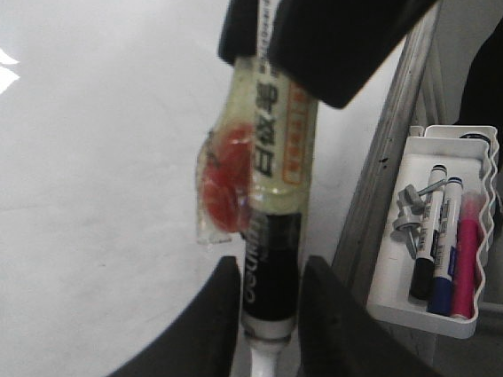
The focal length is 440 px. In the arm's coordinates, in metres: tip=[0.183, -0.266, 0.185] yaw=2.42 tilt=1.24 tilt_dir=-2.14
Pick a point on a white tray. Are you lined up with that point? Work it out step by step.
White tray: at (420, 310)
Spot straight below the gripper: (268, 287)
Error right in the image: about 0.035 m
Error up in the image: about 0.125 m (measured parallel to the ground, though from here the point appears below the landing spot)
Image right, in the arm's axes = (cos(yaw), sin(yaw)) = (cos(2.42), sin(2.42)) = (-0.751, 0.661)
Image up, in the arm's axes = (-sin(yaw), cos(yaw)) = (-0.661, -0.751)
Move = error right * image right + error up * image up = 0.035 * (-0.751, 0.661) + 0.125 * (-0.661, -0.751) = (-0.109, -0.071) m
Target = tip + move = (0.183, -0.266) + (-0.109, -0.071) = (0.074, -0.337) m
Distance to move = sqrt((-0.109)^2 + (-0.071)^2) = 0.130 m
Lined up (within 0.02 m)? 0.130 >= 0.02, so no
